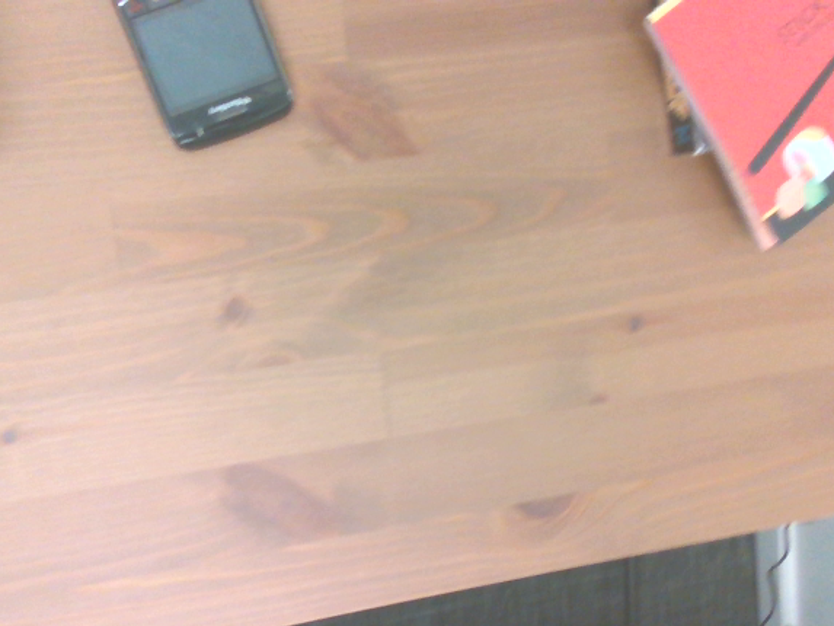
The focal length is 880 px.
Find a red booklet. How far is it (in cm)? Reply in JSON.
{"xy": [793, 111], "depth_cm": 43.7}
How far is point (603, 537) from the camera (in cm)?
49.0
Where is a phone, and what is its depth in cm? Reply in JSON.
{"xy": [205, 66], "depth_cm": 41.0}
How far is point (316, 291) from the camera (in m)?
0.442
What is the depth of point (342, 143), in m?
0.437
